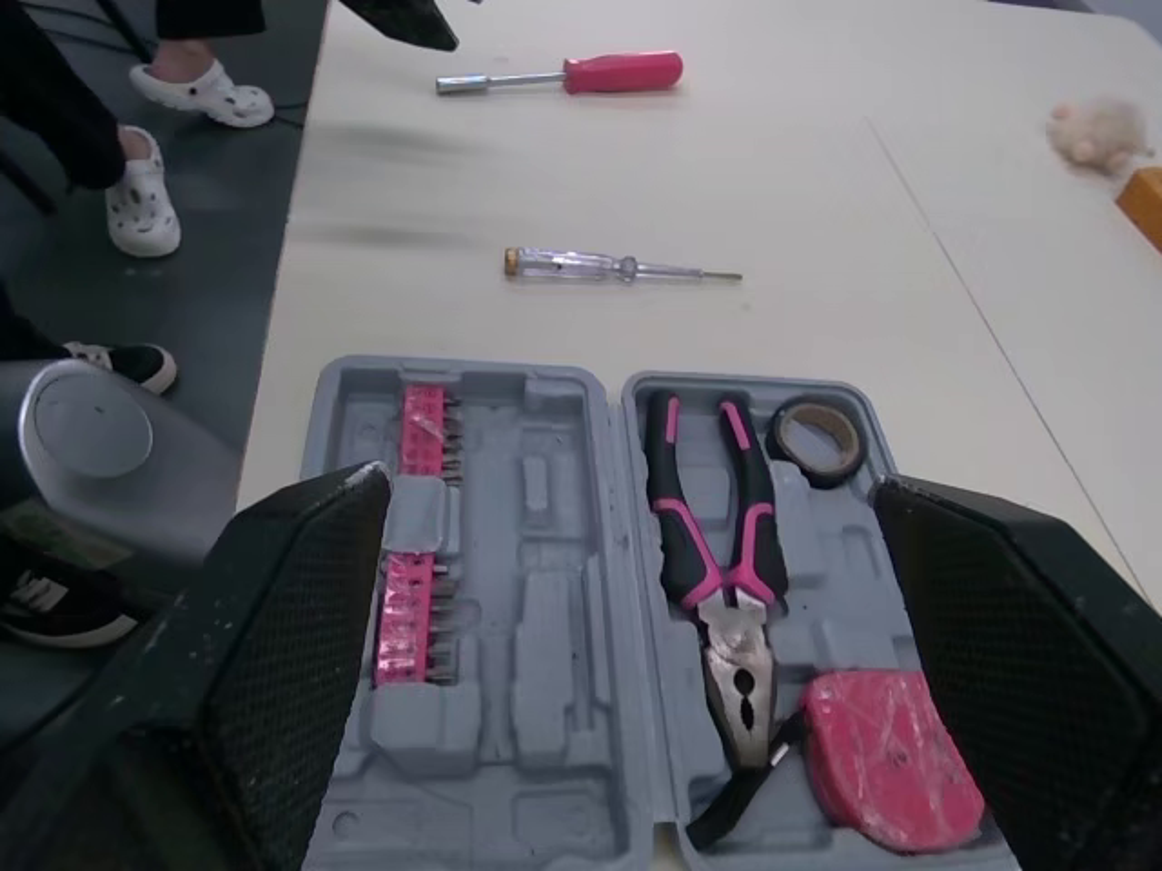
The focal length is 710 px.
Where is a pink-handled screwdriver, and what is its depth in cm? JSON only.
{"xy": [647, 71], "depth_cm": 48.4}
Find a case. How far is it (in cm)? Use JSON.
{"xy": [571, 739], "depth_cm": 23.1}
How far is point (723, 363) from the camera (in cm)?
35.8
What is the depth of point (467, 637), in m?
0.25
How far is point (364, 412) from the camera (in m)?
0.30
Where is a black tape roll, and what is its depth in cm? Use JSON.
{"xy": [821, 412], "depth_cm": 32.7}
